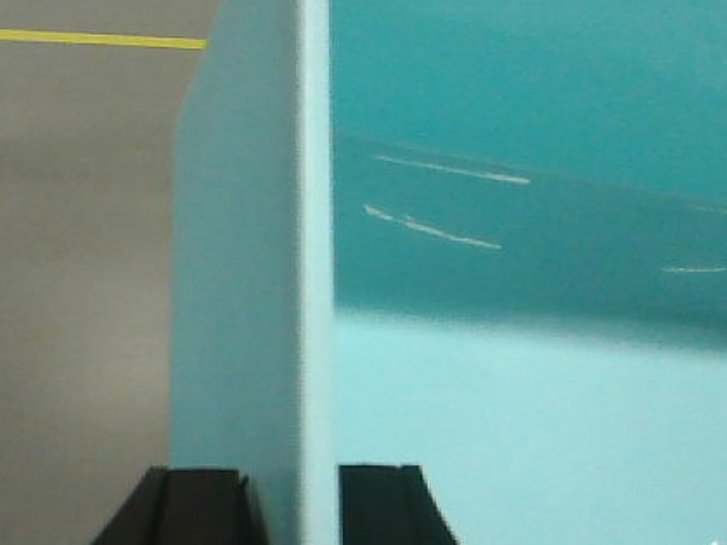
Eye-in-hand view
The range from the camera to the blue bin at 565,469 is 23.6 cm.
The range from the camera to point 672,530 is 24.7 cm.
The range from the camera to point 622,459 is 25.0 cm.
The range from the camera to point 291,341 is 11.0 cm.
